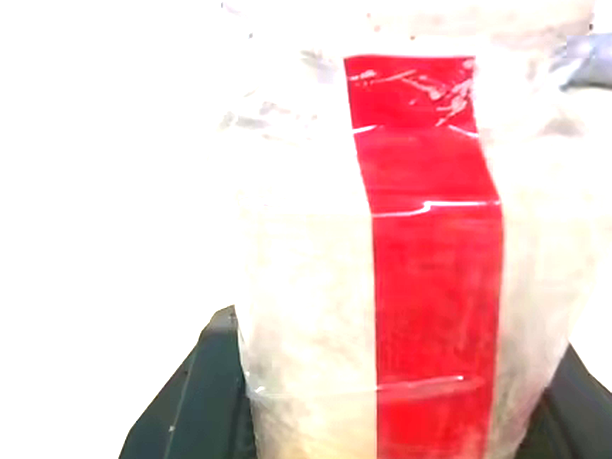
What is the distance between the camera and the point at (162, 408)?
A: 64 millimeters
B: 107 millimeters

A

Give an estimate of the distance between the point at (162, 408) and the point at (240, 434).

10 millimeters

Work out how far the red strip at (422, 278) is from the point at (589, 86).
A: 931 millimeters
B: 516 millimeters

B

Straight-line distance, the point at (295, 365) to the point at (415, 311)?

15 millimeters

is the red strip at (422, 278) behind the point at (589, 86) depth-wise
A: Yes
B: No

B

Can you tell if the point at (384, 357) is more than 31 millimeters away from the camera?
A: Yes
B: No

A

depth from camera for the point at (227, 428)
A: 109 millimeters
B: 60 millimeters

B

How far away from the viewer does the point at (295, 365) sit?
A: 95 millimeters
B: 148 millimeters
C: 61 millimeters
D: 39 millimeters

C

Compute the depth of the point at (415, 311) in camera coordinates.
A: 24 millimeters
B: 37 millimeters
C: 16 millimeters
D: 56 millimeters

D

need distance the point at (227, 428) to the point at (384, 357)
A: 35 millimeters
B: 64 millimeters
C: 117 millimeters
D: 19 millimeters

D

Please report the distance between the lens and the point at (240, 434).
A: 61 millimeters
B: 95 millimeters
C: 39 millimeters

A

